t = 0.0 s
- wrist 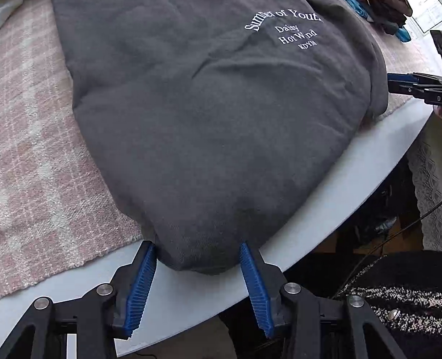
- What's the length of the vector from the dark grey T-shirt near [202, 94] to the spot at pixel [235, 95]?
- 0.022 m
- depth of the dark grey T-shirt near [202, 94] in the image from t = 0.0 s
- 0.138 m
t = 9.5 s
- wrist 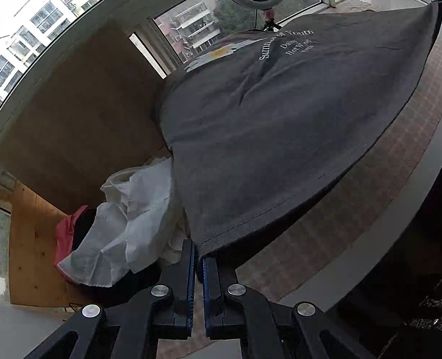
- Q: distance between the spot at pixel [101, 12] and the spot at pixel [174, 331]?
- 0.622 m
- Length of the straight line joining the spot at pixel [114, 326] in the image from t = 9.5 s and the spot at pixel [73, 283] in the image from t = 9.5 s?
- 0.508 m
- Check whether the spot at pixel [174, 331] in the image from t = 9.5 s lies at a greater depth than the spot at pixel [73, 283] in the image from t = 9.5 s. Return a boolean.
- false
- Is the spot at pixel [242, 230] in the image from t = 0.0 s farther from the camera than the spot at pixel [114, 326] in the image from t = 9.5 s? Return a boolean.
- true
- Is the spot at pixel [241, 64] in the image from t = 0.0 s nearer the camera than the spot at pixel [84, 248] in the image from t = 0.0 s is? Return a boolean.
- false
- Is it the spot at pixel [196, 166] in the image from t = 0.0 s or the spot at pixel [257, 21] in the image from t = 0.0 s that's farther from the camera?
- the spot at pixel [257, 21] in the image from t = 0.0 s
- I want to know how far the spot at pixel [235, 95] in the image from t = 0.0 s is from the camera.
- 0.144 m
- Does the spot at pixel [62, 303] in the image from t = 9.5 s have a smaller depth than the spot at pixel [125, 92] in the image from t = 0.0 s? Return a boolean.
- false
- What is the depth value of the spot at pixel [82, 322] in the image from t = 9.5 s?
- 0.052 m
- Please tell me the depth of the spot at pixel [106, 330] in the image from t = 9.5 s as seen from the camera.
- 0.056 m
